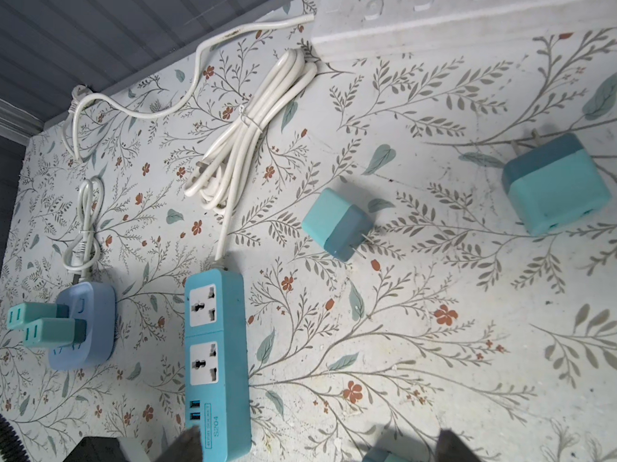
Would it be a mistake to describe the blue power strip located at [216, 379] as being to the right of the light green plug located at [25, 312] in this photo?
no
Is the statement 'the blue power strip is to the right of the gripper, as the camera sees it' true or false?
false
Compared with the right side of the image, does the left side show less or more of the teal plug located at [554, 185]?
less
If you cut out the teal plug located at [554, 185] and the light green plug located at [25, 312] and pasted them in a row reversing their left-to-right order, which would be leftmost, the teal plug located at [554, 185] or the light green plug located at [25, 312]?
the teal plug
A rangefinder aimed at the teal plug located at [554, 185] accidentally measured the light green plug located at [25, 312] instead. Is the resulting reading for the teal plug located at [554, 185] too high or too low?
too high
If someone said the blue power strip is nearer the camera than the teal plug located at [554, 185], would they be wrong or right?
wrong
